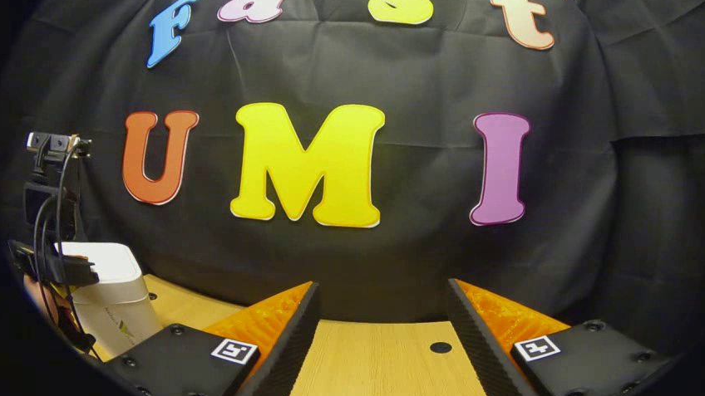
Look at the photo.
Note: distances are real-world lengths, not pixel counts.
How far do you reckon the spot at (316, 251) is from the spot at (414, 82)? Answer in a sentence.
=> They're about 522 mm apart.
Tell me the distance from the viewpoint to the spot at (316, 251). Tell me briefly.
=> Around 630 mm.
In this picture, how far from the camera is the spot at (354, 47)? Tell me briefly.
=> Roughly 578 mm from the viewpoint.
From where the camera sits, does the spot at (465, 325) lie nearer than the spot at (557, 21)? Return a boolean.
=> true
